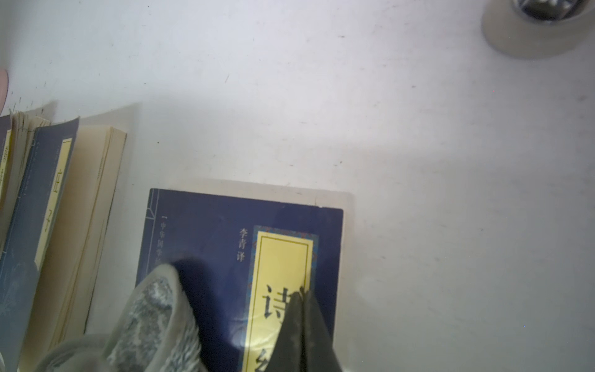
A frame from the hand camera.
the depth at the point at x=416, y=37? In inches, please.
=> about 4.4 inches
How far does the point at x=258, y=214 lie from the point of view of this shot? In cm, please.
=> about 11.9 centimeters
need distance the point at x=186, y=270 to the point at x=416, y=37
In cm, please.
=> about 18.1 centimeters
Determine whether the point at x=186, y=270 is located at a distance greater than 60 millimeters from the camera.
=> yes
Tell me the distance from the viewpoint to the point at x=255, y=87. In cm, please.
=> about 13.6 centimeters
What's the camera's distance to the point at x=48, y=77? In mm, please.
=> about 223 millimeters
